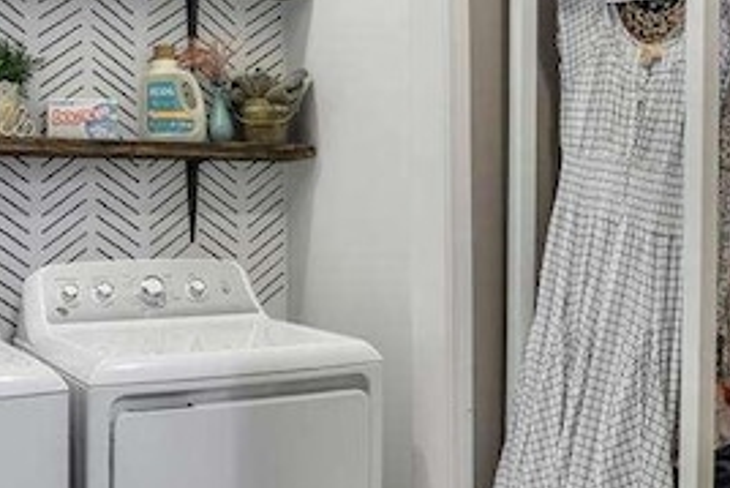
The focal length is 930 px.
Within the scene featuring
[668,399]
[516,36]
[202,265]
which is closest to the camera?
[668,399]

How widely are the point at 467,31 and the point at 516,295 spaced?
0.57 m

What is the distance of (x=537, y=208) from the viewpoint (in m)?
2.05

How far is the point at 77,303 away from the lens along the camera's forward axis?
2304mm

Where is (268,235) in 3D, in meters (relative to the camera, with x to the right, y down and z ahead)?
(-0.31, -0.03, 2.92)

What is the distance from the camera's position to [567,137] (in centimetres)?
192

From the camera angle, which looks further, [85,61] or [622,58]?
[85,61]

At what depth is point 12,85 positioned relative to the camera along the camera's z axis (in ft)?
7.72

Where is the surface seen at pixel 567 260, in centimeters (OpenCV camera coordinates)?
(39, 3, 186)

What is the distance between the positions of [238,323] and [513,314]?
763 millimetres

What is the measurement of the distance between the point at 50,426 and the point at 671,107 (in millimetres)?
1277

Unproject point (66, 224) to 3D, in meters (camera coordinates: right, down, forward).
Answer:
(-0.85, -0.05, 2.58)

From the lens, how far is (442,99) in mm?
1968

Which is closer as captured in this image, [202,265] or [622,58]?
[622,58]

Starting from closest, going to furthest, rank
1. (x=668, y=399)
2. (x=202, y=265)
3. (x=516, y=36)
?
(x=668, y=399) → (x=516, y=36) → (x=202, y=265)

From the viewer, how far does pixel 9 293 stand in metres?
2.50

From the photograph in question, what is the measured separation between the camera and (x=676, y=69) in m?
1.68

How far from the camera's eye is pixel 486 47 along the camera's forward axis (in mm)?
2047

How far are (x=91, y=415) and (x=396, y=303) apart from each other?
3.02 feet

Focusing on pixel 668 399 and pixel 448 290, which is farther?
pixel 448 290

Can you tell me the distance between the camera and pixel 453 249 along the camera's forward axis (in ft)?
6.53

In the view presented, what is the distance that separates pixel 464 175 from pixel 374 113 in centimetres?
56

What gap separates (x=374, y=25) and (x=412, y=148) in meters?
0.57
